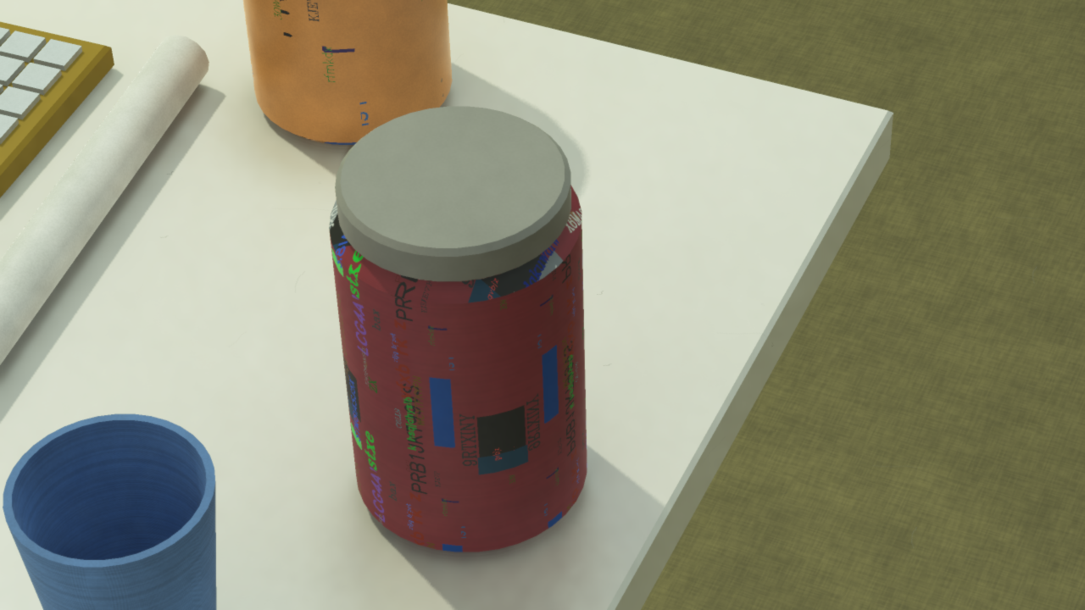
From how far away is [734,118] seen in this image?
1130 mm

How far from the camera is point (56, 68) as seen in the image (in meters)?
1.147

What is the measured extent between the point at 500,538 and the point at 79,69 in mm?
349

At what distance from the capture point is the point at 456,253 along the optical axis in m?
0.840

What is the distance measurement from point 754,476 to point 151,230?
879mm

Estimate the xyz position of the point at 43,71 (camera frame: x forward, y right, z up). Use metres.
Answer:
(1.141, -0.225, 0.105)

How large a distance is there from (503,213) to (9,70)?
1.234ft

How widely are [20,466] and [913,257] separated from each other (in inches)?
51.66

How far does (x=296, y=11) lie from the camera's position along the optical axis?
1.071m

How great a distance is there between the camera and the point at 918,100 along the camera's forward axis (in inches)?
87.24

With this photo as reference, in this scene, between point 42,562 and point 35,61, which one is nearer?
point 42,562

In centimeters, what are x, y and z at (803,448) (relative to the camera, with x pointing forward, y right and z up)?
(190.3, 19.6, -10.8)

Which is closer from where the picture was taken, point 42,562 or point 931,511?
point 42,562

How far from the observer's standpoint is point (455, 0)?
2347 millimetres

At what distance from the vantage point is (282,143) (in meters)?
1.125

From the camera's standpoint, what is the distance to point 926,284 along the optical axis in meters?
2.037

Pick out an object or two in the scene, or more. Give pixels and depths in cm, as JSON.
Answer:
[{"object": "jar", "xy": [462, 326], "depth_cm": 85.6}]

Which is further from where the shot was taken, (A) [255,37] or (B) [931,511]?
(B) [931,511]
